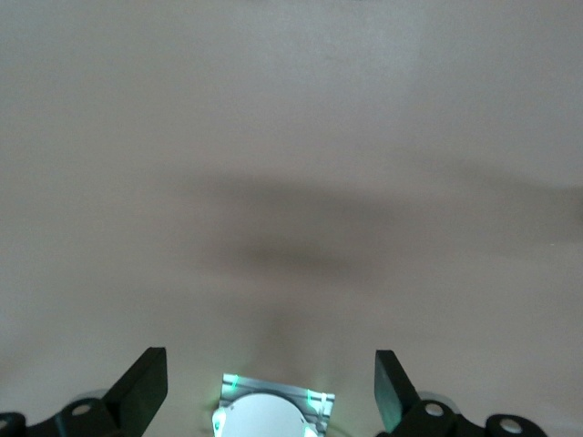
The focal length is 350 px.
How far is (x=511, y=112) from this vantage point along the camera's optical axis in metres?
0.429

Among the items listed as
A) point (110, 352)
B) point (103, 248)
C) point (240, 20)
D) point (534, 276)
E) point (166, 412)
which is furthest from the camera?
point (166, 412)

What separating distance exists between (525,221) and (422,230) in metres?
0.136

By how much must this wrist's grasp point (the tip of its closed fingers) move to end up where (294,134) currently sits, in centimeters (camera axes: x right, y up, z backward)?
(1.1, 17.7, -29.4)

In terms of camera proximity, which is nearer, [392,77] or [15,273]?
[392,77]

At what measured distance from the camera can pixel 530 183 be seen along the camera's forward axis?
456 millimetres

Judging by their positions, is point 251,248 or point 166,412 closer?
point 251,248

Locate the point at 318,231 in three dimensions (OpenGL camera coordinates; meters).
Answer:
(0.034, -0.013, -0.502)

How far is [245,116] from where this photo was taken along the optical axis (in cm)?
45.6

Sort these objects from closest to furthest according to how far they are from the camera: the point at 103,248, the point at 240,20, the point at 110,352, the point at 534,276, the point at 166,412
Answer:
the point at 240,20 < the point at 534,276 < the point at 103,248 < the point at 110,352 < the point at 166,412

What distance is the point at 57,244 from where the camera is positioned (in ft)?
1.780

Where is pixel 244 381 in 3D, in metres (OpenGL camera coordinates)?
(-0.086, -0.274, -0.607)

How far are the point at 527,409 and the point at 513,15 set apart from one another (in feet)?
1.941

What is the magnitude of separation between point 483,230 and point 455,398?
0.300 m

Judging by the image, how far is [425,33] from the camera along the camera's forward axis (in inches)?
16.04

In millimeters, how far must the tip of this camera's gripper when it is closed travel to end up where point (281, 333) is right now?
420

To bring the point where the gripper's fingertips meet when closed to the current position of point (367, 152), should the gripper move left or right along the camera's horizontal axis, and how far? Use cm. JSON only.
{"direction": "right", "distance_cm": 10.5}

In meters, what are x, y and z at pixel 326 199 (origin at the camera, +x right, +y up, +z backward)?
(0.044, 0.031, -0.485)

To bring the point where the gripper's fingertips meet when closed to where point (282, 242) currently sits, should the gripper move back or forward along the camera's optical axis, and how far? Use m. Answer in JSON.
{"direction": "forward", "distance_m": 0.348}

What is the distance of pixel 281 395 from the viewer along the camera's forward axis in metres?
0.614

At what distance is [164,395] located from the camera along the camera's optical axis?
0.146 meters

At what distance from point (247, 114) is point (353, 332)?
0.364 m

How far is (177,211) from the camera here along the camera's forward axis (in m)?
0.508

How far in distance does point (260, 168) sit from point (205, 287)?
209 millimetres

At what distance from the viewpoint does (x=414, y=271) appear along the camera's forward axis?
512 mm

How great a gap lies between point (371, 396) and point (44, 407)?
614mm

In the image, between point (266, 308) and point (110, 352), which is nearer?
point (266, 308)
